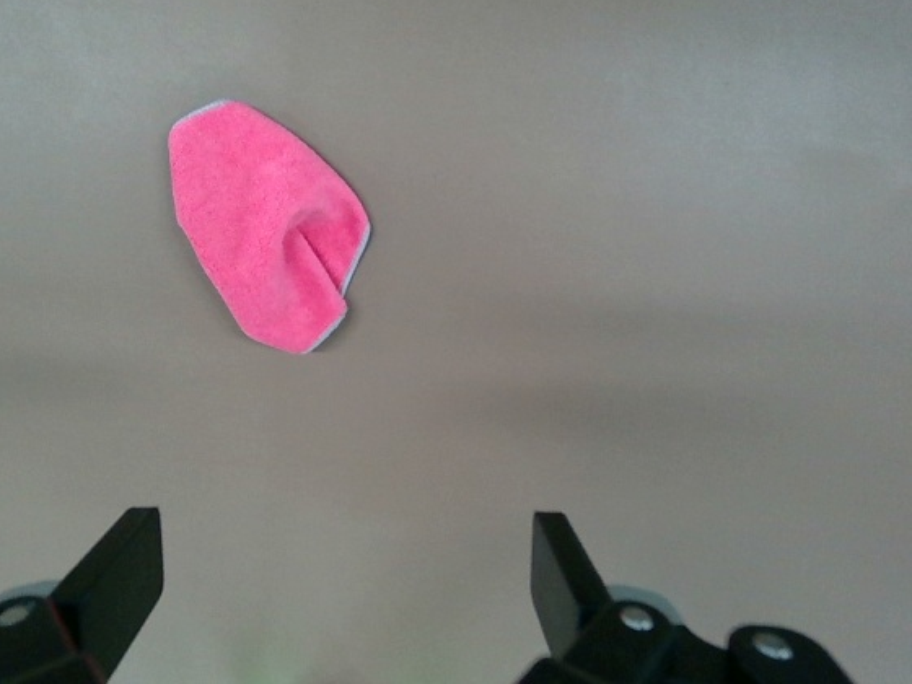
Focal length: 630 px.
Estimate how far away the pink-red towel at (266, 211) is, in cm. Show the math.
Actual size ≈ 22.0 cm
Edges: (202, 110), (338, 324)
Size in the image = √((338 - 202)² + (324 - 110)²) = 254 px
Distance = focal length × actual size / size in the image = 630 × 22.0 / 254 = 54.6 cm
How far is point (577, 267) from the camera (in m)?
0.58
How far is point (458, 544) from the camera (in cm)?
63.3
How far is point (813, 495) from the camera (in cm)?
62.5
